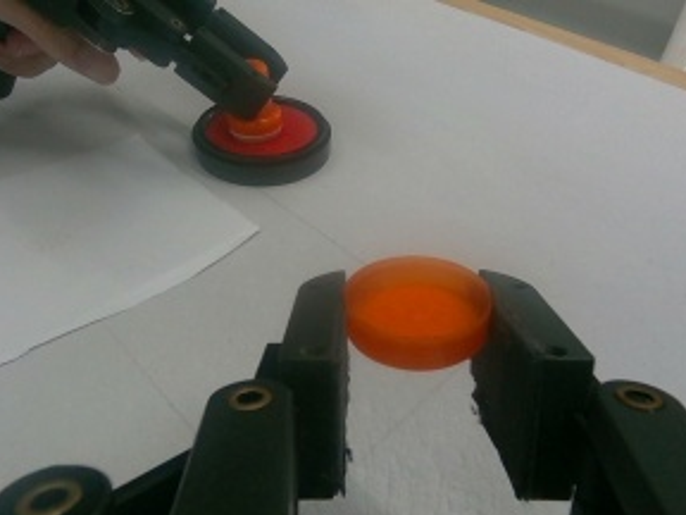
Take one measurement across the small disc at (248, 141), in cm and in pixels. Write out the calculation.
Actual size ≈ 6.5 cm
Endpoints: (194, 141), (329, 141)
Apparent size = 329 − 194 = 135 px
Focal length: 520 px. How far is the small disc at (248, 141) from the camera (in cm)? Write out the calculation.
Depth = focal length × actual size ÷ apparent size = 520 × 6.5 ÷ 135 = 25.0 cm
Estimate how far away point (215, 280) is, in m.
0.201
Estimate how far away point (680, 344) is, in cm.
19.3
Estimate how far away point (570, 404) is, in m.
0.072
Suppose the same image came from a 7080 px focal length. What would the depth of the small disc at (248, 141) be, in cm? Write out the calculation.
Depth = focal length × actual size ÷ apparent size = 7080 × 6.5 ÷ 135 = 340.9 cm
